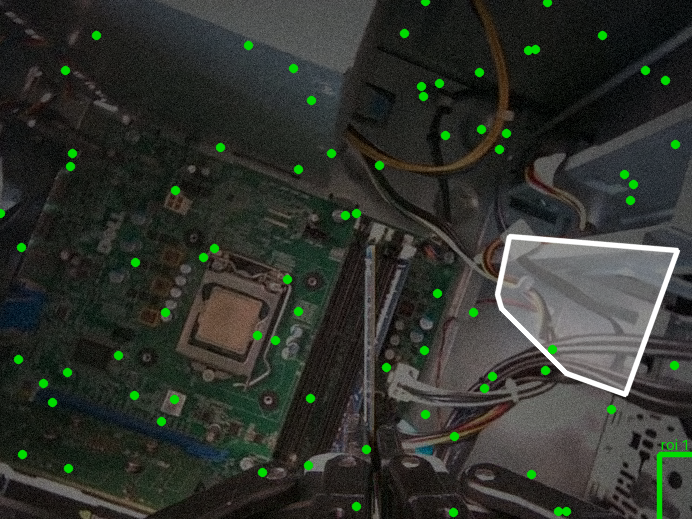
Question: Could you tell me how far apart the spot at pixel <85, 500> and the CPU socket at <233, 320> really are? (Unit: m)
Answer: 0.108

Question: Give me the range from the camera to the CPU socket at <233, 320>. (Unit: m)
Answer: 0.251

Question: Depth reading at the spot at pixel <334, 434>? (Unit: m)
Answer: 0.253

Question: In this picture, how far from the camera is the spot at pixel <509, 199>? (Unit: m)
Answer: 0.280

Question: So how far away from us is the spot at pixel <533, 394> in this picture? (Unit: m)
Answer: 0.209

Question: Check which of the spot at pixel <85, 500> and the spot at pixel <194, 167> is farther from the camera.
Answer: spot at pixel <194, 167>

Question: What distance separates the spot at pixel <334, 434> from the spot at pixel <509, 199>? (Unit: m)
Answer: 0.185

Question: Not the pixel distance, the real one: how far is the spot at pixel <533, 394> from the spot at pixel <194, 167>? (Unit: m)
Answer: 0.220

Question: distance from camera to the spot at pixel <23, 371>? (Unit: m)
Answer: 0.245

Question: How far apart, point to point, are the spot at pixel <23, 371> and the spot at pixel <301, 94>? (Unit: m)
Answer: 0.230

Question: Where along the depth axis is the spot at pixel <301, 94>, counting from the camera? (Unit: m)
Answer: 0.148

